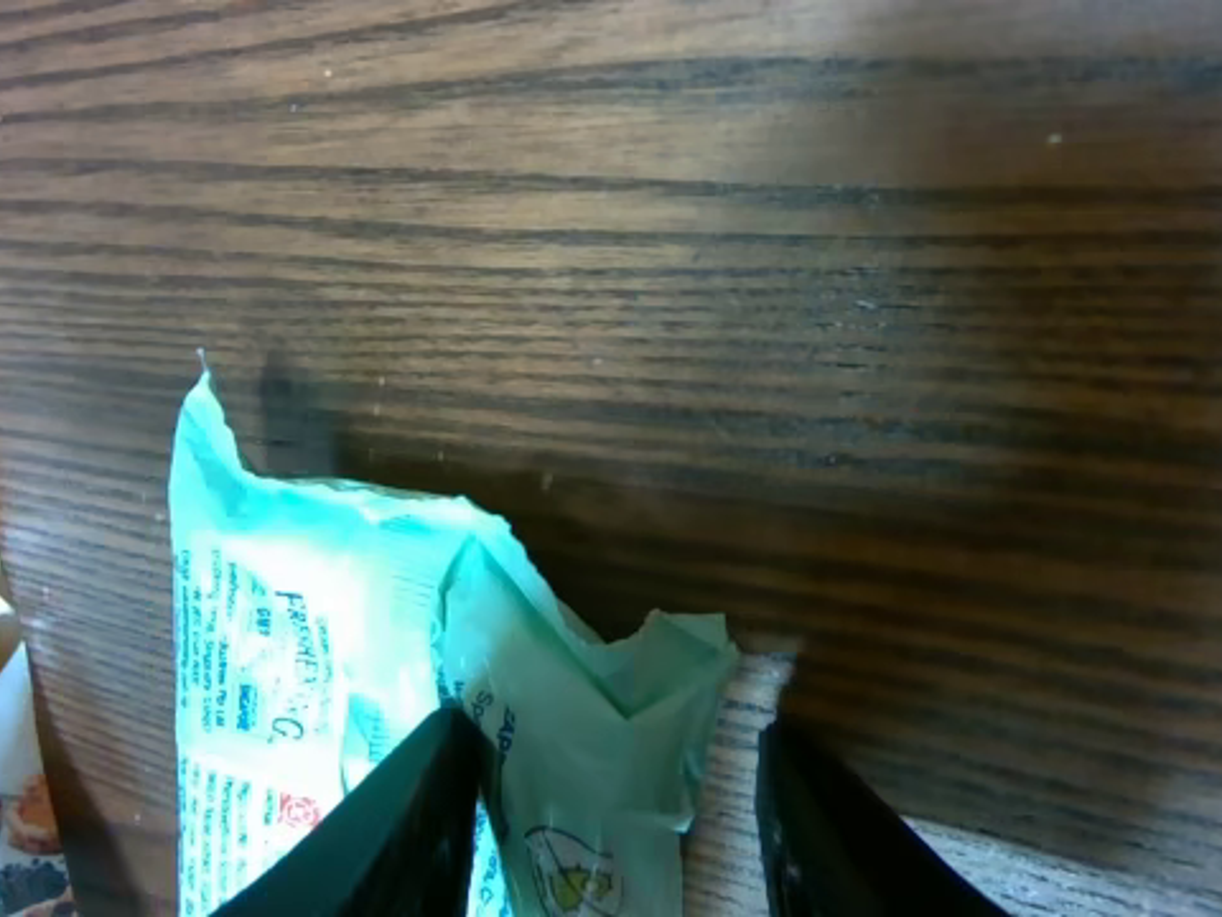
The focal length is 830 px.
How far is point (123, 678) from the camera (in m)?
0.15
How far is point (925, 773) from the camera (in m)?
0.09
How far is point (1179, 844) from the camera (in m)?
0.08
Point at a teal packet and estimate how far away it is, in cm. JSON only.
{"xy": [370, 607], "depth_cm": 9.2}
